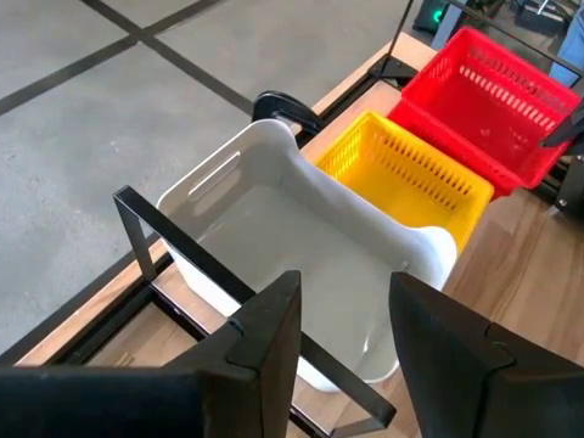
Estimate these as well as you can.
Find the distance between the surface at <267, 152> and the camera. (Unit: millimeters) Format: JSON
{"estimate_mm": 366}
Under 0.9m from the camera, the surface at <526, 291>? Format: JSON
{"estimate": true}
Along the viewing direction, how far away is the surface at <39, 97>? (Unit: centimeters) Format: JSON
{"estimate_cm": 162.3}
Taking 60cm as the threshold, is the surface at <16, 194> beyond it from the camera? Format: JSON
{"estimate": true}
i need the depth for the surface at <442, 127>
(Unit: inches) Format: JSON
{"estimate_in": 16.3}
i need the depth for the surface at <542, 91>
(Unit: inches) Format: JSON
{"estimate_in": 19.5}
